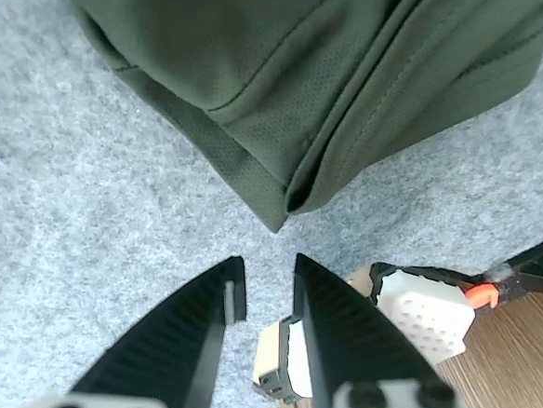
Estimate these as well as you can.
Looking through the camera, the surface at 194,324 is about 10 centimetres away.
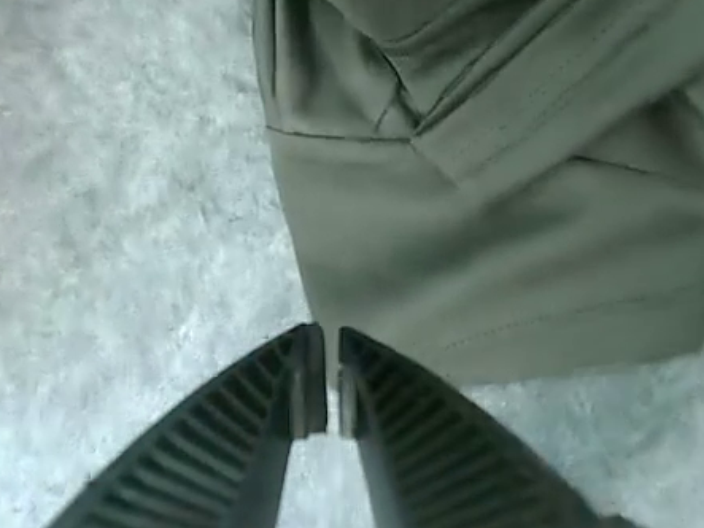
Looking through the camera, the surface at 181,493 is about 9 centimetres away.
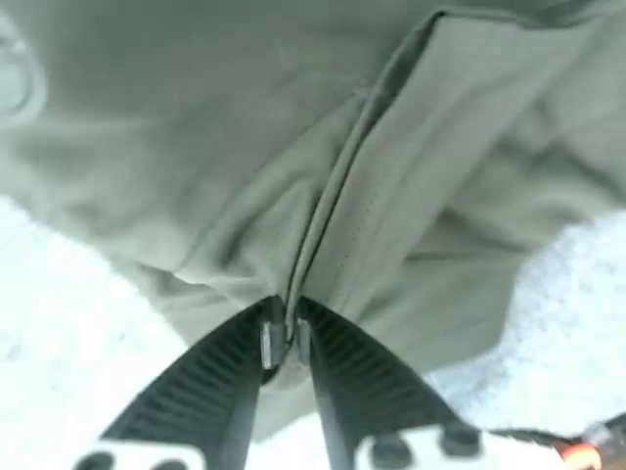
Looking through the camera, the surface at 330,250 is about 15 centimetres away.
